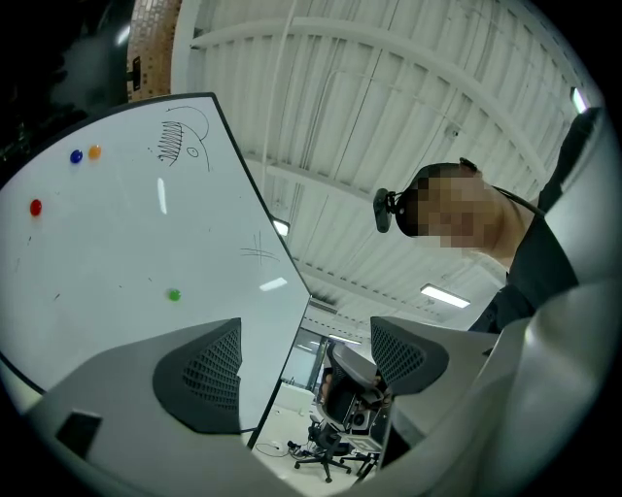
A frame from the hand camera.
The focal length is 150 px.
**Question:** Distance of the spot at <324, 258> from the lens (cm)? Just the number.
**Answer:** 256.6

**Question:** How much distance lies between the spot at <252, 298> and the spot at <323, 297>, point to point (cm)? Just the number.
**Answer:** 316.3

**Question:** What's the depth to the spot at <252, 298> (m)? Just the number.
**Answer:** 0.532

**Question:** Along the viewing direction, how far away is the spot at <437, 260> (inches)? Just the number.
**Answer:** 70.7

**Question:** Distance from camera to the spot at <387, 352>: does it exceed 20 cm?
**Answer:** no

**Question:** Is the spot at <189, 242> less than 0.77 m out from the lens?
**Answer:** yes

